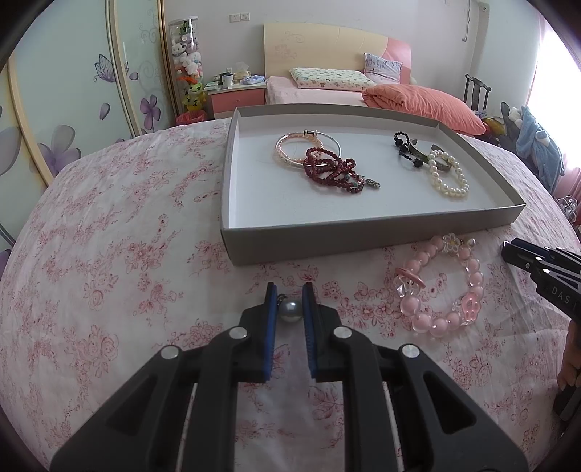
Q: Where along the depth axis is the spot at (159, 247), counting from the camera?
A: 5.9in
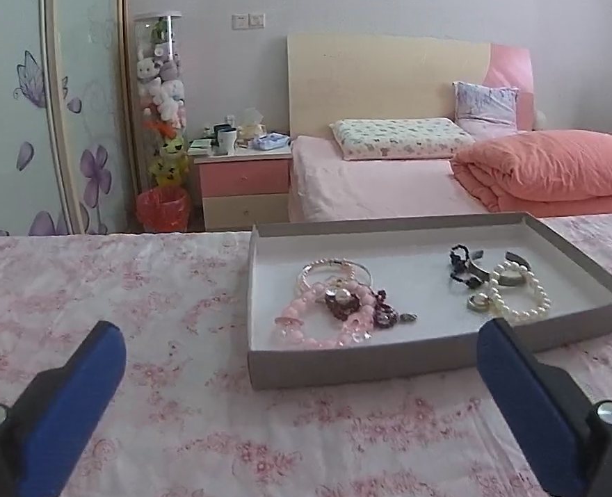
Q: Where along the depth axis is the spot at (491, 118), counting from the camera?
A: 84.1in
